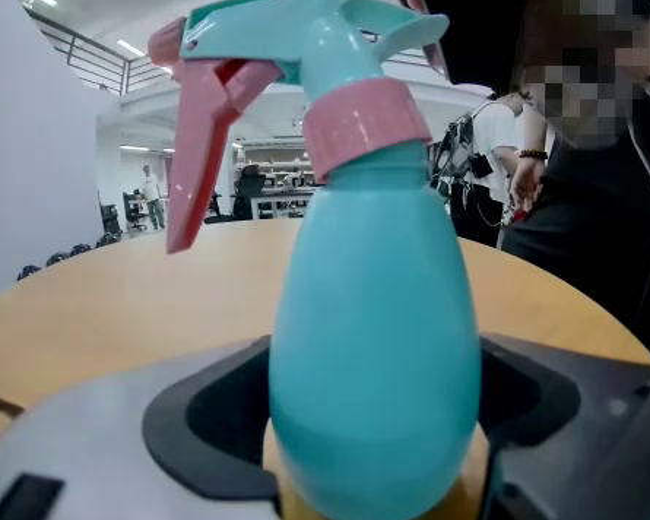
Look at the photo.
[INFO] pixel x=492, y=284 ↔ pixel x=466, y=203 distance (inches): 39.8
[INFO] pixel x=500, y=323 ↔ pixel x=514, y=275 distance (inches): 6.0
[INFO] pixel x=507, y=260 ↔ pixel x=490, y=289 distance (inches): 5.8
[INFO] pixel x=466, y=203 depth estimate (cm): 103.8
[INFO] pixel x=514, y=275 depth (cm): 27.3
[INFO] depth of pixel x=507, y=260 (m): 0.328
